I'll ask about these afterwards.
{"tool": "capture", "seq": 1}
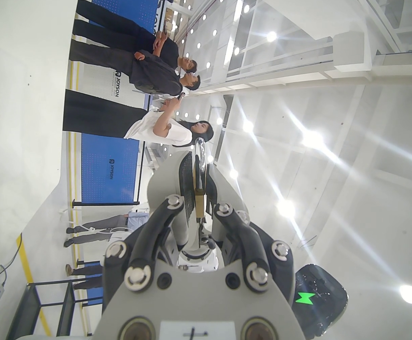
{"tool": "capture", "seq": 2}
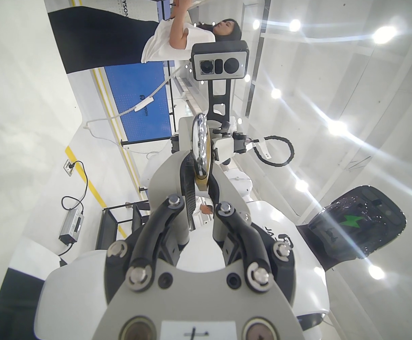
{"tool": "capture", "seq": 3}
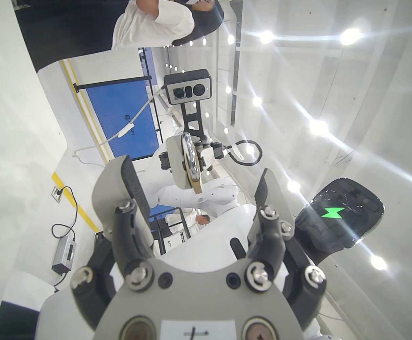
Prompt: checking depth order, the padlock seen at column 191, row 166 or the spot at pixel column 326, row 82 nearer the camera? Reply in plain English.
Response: Going with the padlock seen at column 191, row 166.

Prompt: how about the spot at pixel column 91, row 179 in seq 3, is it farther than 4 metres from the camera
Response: No

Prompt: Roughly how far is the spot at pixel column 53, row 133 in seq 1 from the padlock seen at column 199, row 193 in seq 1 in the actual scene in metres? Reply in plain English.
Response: It comes to 0.53 metres.

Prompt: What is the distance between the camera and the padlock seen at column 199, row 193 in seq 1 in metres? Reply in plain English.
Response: The padlock seen at column 199, row 193 in seq 1 sits about 0.12 metres away.

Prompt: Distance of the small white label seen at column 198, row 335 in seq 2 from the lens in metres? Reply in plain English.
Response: About 0.05 metres from the camera.

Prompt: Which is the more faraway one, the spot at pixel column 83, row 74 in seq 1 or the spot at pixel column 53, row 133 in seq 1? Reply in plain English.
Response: The spot at pixel column 83, row 74 in seq 1, by depth.

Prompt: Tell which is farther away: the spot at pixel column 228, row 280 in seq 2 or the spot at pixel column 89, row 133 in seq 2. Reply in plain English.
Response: The farther one is the spot at pixel column 89, row 133 in seq 2.

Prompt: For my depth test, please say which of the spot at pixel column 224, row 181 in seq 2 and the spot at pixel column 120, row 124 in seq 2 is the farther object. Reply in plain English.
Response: It's the spot at pixel column 120, row 124 in seq 2.

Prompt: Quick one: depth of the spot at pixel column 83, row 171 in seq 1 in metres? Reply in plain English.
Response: Its depth is about 2.79 metres.

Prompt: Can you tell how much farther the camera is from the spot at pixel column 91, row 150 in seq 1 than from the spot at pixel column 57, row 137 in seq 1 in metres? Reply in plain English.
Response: It's 2.26 metres farther away.

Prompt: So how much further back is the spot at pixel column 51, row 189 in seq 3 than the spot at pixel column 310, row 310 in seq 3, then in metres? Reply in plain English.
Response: Around 1.26 metres, I think.

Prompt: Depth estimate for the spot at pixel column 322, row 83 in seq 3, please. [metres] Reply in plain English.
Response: Roughly 2.60 metres.

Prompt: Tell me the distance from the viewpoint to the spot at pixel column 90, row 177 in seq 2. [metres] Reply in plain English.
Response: That's 1.90 metres.

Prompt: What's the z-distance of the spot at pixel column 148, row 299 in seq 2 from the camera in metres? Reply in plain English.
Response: That's 0.05 metres.

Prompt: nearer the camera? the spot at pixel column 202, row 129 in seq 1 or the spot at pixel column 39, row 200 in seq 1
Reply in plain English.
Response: Should be the spot at pixel column 39, row 200 in seq 1.

